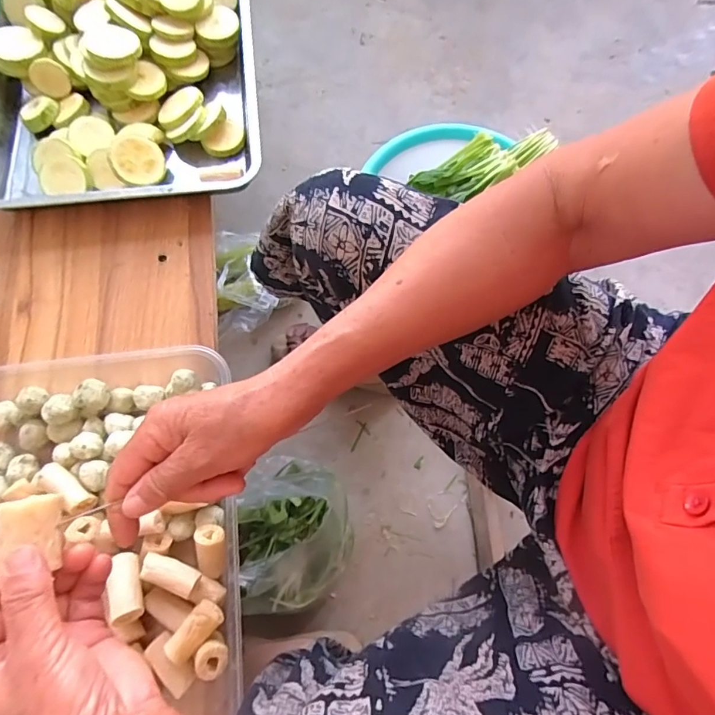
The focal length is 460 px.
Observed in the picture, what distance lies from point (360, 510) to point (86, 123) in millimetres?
643

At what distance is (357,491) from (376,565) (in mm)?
115

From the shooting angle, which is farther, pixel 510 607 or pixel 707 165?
pixel 510 607

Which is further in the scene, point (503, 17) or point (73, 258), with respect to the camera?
point (503, 17)

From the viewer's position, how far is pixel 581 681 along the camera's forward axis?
311 millimetres

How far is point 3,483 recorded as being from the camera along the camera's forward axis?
47.4 cm

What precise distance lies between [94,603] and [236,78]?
62.2 cm

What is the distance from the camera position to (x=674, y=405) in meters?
0.247

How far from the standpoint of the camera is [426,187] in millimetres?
734

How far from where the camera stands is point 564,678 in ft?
1.026

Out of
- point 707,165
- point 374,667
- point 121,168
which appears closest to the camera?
point 707,165

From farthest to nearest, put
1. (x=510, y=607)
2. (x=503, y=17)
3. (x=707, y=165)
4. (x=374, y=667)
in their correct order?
(x=503, y=17) → (x=510, y=607) → (x=374, y=667) → (x=707, y=165)

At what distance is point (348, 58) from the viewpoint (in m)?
1.010

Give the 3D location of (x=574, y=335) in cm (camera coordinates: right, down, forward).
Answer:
(17.5, -1.8, 35.7)

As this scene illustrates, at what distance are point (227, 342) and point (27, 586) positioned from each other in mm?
574

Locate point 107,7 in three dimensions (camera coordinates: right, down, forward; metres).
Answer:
(-0.293, -0.417, 0.568)

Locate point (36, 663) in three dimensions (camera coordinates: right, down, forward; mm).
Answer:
(-153, 147, 237)

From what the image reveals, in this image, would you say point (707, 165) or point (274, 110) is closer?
point (707, 165)

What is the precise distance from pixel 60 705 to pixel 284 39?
3.859 ft

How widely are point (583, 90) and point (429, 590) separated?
1069mm

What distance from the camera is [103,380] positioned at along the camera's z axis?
496 millimetres

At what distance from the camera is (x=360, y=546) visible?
0.734 meters

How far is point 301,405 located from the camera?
0.289 m
